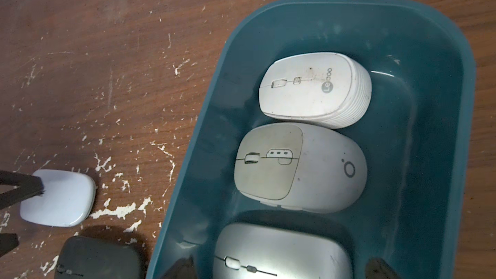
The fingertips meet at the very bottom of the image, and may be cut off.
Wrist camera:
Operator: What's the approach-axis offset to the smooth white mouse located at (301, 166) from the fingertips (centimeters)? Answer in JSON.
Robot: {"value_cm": 7.8}
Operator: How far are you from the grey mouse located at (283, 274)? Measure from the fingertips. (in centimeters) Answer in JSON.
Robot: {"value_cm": 7.6}
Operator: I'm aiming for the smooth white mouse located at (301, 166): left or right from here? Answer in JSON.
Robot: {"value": "right"}
